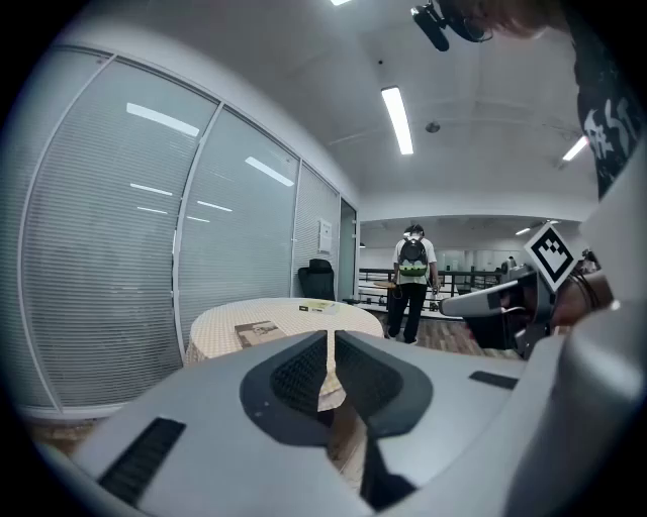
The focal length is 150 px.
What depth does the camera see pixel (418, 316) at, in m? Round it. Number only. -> 1.83
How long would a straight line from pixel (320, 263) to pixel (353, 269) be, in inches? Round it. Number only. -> 67
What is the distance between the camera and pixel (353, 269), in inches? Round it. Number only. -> 134
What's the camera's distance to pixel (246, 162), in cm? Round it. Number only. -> 113
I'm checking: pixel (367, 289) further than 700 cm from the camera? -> no
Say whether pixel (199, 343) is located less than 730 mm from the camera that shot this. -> yes
